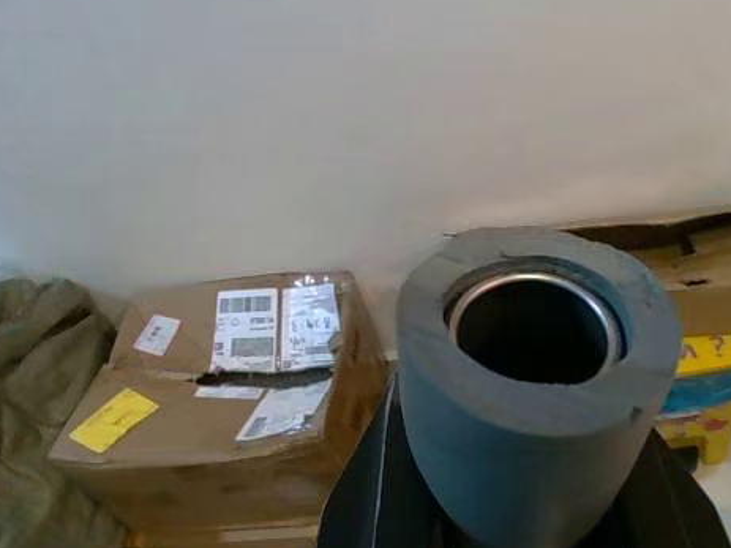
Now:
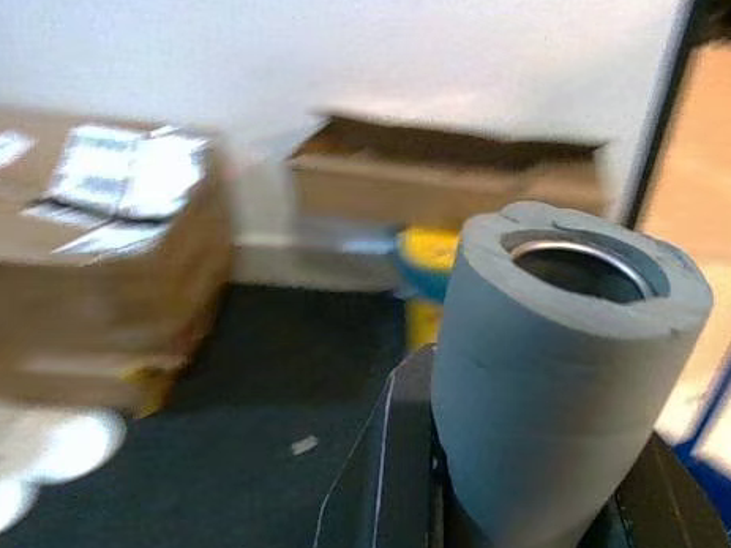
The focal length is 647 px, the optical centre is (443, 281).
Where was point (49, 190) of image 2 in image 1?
[213, 362]
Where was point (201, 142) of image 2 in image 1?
[338, 284]
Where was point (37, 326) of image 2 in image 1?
[229, 506]
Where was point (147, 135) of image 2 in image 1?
[286, 285]
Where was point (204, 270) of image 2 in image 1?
[368, 408]
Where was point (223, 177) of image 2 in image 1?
[366, 310]
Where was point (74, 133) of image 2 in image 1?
[221, 298]
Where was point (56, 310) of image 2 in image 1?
[244, 491]
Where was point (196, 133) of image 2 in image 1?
[330, 273]
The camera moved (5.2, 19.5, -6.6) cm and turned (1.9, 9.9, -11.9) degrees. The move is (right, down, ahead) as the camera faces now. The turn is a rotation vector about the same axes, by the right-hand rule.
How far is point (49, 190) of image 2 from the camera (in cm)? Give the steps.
In image 1: (213, 362)
Lens distortion: small
Without the rotation = (213, 362) rotated by (-1.9, -9.9, 11.9) degrees = (61, 326)
Parallax in y = 326 − 190 = 136 px
Pixels from centre = 326 − 281 = 45 px
Depth = (focal length × move down − pixels from centre × move ahead) / parallax = (647 × 19.5 − 45 × (-6.6)) / 136 = (12616.5 − (-297)) / 136 = 12913.5 / 136 = 95.0 cm
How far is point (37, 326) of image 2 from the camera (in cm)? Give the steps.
In image 1: (229, 506)
Lens distortion: small
Without the rotation = (229, 506) rotated by (-1.9, -9.9, 11.9) degrees = (43, 484)
Parallax in y = 484 − 326 = 158 px
Pixels from centre = 484 − 281 = 203 px
Depth = (focal length × move down − pixels from centre × move ahead) / parallax = (647 × 19.5 − 203 × (-6.6)) / 158 = (12616.5 − (-1339.8)) / 158 = 13956.3 / 158 = 88.3 cm
